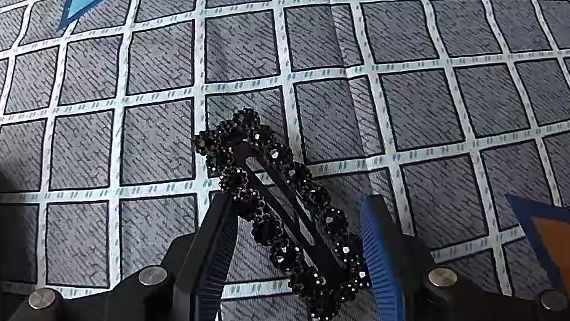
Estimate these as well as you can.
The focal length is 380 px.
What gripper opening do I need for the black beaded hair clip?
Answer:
~0.028 m
